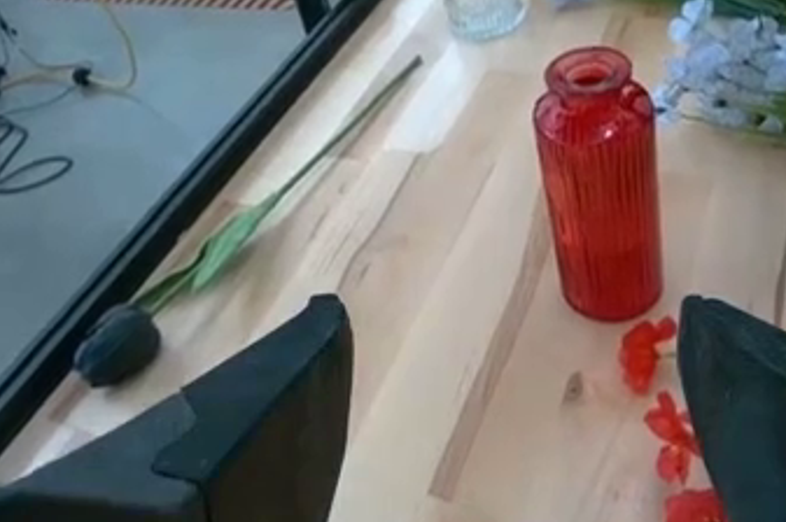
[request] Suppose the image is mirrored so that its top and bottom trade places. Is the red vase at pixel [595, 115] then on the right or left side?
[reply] right
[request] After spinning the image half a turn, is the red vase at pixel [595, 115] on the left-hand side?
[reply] yes
